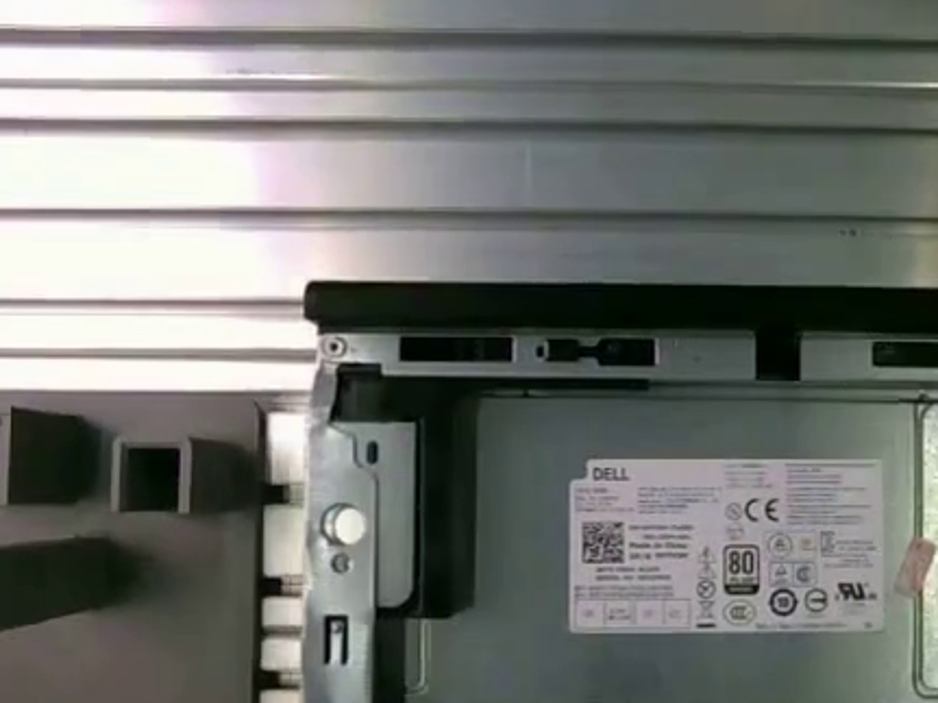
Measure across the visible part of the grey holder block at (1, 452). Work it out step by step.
True size ~ 3.4 cm
Opposite edges: (0, 417), (4, 506)
Apparent size = sqrt((4 - 0)**2 + (506 - 417)**2) = 89 px
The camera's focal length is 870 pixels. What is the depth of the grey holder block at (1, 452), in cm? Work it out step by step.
Distance from the camera = focal length * true size / apparent size = 870 * 3.4 / 89 = 33.2 cm
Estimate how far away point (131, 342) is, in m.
0.372
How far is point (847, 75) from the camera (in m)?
0.377
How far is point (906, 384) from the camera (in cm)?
20.8
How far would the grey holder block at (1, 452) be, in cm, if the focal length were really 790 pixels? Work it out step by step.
Distance from the camera = focal length * true size / apparent size = 790 * 3.4 / 89 = 30.2 cm
